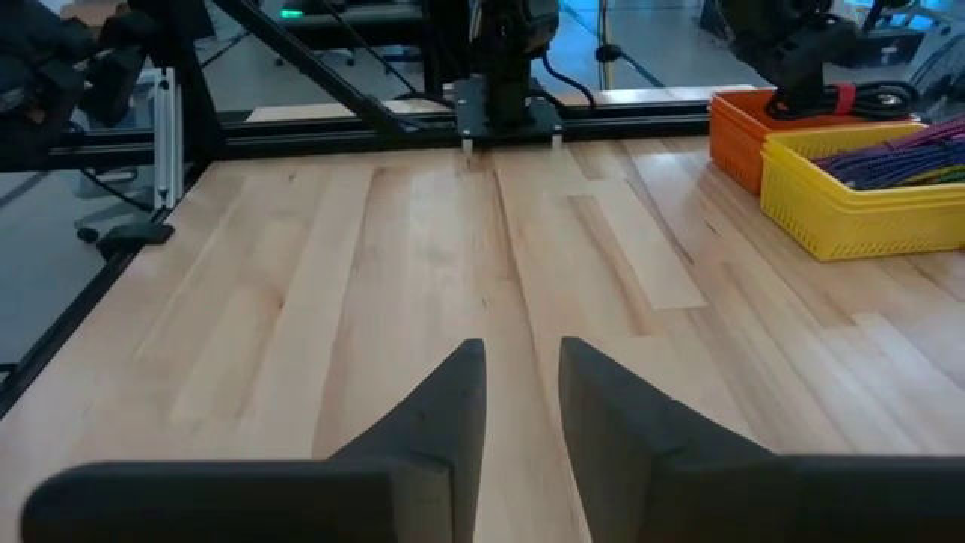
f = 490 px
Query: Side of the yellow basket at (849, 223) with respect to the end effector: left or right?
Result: Right, that's it.
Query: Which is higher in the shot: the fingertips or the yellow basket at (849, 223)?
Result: In the shot, the yellow basket at (849, 223) appears higher than the fingertips.
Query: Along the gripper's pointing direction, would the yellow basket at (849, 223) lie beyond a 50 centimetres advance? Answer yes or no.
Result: no
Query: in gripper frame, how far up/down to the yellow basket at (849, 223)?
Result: The gripper should go 3.7 centimetres down.
